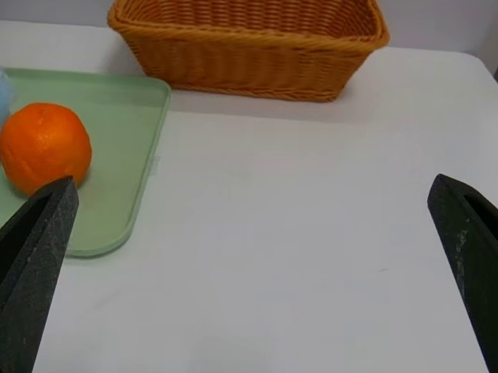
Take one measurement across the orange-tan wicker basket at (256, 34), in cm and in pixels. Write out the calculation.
Physical size ≈ 27.7 cm
Edges: (109, 24), (386, 43)
Size in pixels = √((386 - 109)² + (43 - 24)²) = 278 px
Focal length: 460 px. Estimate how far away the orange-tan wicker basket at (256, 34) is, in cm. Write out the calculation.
Distance = focal length · physical size / size in pixels = 460 · 27.7 / 278 = 45.8 cm
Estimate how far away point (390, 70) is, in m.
0.592
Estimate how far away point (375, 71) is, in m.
0.588
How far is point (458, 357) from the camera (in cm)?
30.5
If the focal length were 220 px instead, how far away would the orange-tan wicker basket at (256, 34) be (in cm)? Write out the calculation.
Distance = focal length · physical size / size in pixels = 220 · 27.7 / 278 = 21.9 cm
